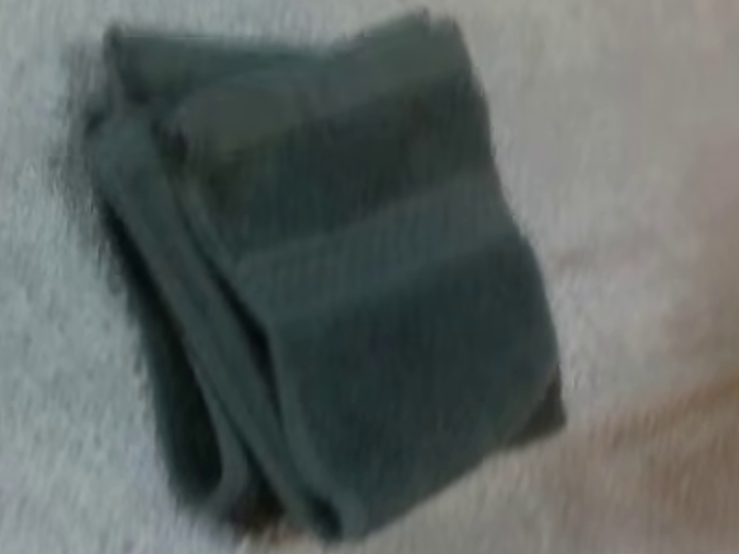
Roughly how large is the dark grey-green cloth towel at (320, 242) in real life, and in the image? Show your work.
True span ≈ 15.9 cm
Opposite edges: (265, 45), (398, 516)
Span in pixels = √((398 − 265)² + (516 − 45)²) = 489 px
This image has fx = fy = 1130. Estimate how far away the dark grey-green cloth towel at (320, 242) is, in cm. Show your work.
Distance = focal length × true span / span in pixels = 1130 × 15.9 / 489 = 36.7 cm
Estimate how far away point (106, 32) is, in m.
0.340
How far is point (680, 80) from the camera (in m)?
0.535
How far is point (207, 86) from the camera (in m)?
0.349
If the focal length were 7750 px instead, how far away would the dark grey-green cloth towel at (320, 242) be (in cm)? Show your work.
Distance = focal length × true span / span in pixels = 7750 × 15.9 / 489 = 252.0 cm
